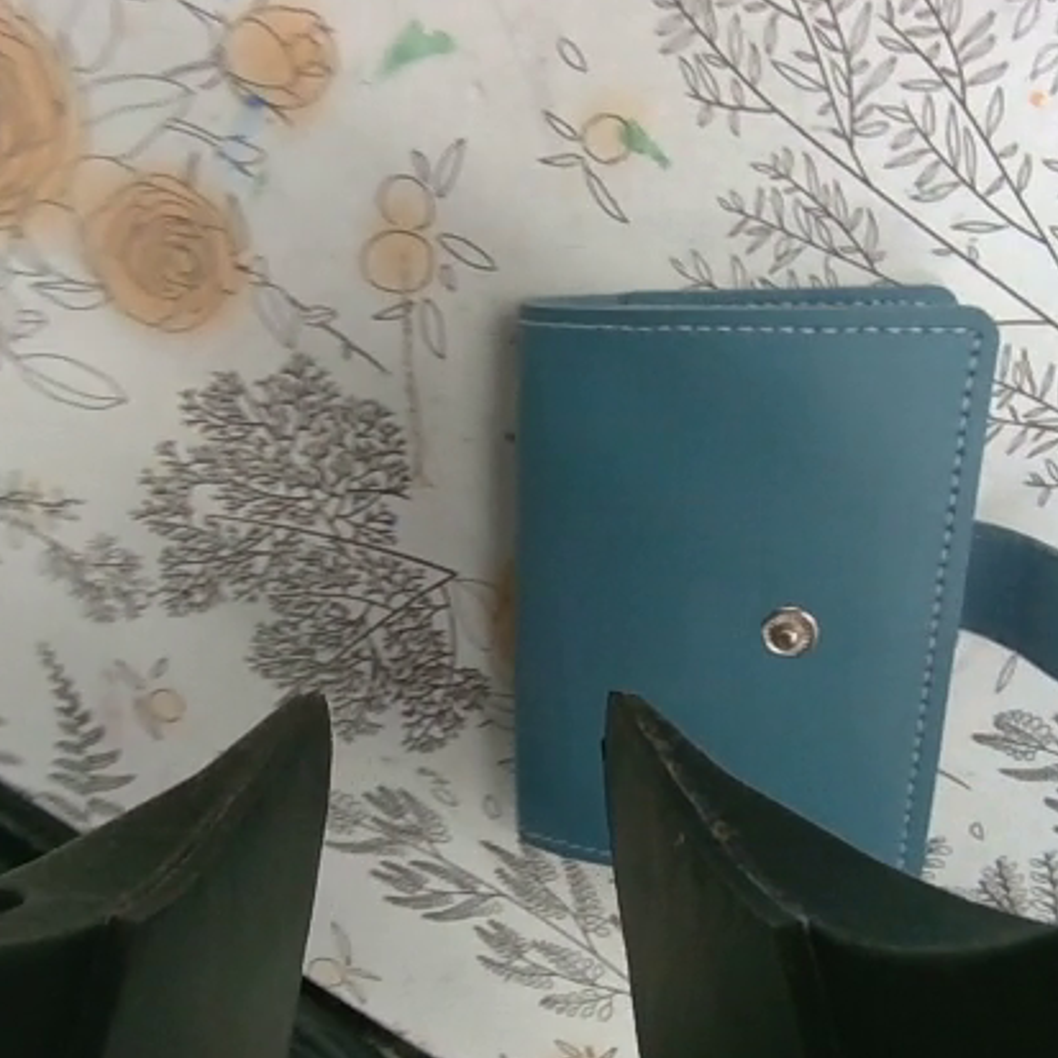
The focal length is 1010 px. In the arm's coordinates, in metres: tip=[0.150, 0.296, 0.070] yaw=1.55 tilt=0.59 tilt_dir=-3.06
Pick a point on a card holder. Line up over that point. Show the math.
Card holder: at (749, 462)
Where the gripper would land: (487, 611)
Error right in the image ~ 0.042 m
Error up in the image ~ 0.035 m
Image right, in the arm's axes = (cos(yaw), sin(yaw)) = (cos(1.55), sin(1.55)) = (0.021, 1.000)
Image up, in the arm's axes = (-sin(yaw), cos(yaw)) = (-1.000, 0.021)
Move = error right * image right + error up * image up = 0.042 * (0.021, 1.000) + 0.035 * (-1.000, 0.021) = (-0.034, 0.043) m
New position = tip + move = (0.150, 0.296) + (-0.034, 0.043) = (0.116, 0.339) m
Length of the move = sqrt((-0.034)**2 + 0.043**2) = 0.055 m
Lined up before moving (within 0.02 m)? 0.055 >= 0.02, so no
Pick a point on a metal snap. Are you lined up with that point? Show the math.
Metal snap: at (790, 634)
Where the gripper would land: (487, 611)
Error right in the image ~ 0.051 m
Error up in the image ~ 0.007 m, ignoring height (the point only appears below the landing spot because of the viewpoint)
Image right, in the arm's axes = (cos(yaw), sin(yaw)) = (cos(1.55), sin(1.55)) = (0.021, 1.000)
Image up, in the arm's axes = (-sin(yaw), cos(yaw)) = (-1.000, 0.021)
Move = error right * image right + error up * image up = 0.051 * (0.021, 1.000) + 0.007 * (-1.000, 0.021) = (-0.006, 0.051) m
New position = tip + move = (0.150, 0.296) + (-0.006, 0.051) = (0.144, 0.347) m
Length of the move = sqrt((-0.006)**2 + 0.051**2) = 0.051 m
Lined up (within 0.02 m)? 0.051 >= 0.02, so no
